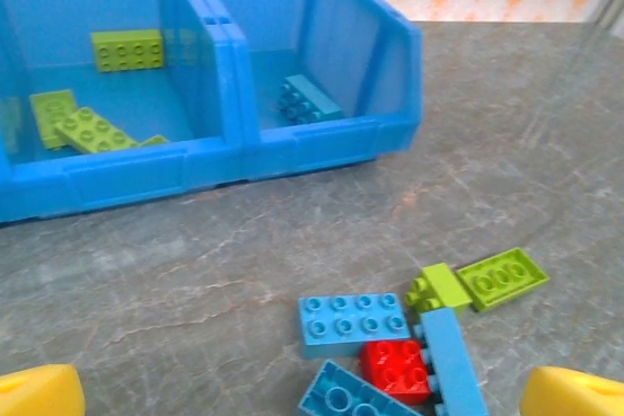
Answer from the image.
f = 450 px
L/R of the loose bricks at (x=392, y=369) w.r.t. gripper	right
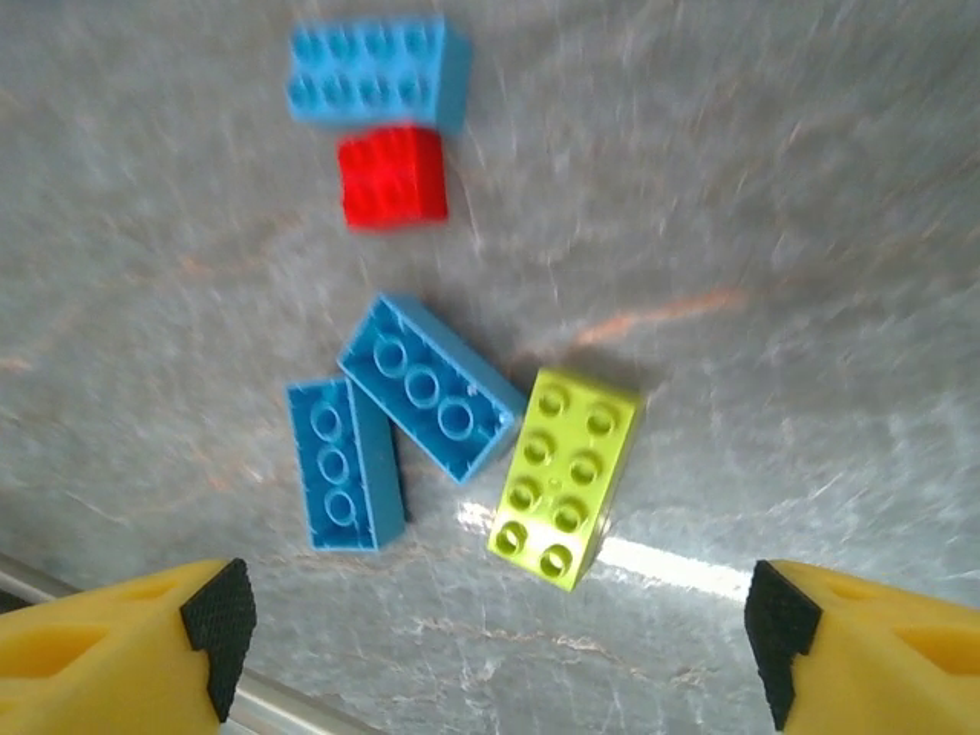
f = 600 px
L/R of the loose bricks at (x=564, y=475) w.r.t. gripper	right
